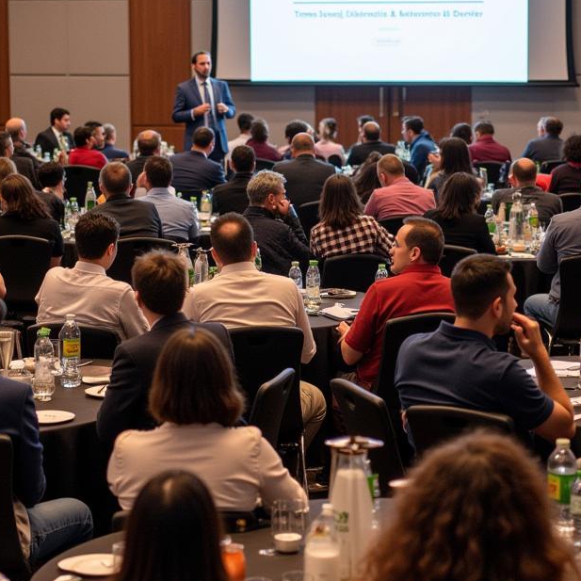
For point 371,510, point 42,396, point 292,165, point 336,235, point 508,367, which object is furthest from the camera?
point 292,165

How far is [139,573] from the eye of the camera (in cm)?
243

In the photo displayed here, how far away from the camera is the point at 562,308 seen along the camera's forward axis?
25.0ft

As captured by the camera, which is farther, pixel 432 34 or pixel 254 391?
pixel 432 34

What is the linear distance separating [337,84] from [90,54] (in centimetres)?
341

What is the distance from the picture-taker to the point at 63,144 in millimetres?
15519

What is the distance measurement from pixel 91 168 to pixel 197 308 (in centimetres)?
718

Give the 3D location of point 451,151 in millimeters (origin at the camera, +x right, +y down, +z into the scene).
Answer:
(1192, -1032, 10221)

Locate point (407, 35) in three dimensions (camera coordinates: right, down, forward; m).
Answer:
(1.45, -3.16, 17.10)

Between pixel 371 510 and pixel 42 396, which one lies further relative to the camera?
pixel 42 396

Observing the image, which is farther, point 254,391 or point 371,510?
point 254,391

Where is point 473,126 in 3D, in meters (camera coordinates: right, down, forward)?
(2.30, -2.06, 17.36)

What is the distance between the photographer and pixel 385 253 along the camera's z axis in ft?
26.6

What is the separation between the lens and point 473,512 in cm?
225

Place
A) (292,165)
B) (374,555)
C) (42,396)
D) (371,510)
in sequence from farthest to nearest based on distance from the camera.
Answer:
(292,165) > (42,396) > (371,510) > (374,555)

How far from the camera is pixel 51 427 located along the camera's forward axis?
190 inches

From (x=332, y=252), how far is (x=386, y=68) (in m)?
9.56

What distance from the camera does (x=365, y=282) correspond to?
7.78 m

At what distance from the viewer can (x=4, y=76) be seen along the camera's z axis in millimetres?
18551

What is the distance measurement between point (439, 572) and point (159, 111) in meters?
16.4

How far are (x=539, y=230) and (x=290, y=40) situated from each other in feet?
27.7

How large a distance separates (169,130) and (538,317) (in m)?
10.8

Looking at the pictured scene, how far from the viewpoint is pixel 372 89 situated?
1753 cm
